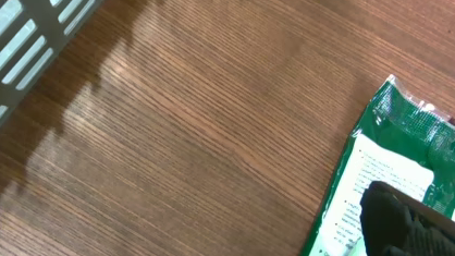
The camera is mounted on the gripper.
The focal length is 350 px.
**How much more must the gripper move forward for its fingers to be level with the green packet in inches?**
4.6

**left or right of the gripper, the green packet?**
right

